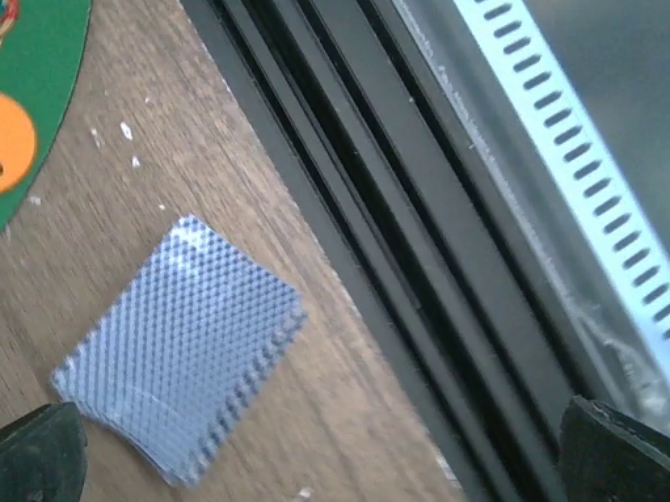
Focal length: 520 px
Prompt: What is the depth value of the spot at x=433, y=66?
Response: 27.1 cm

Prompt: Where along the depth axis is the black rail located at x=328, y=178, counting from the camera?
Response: 25.6 cm

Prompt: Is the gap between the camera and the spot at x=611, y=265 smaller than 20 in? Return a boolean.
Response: True

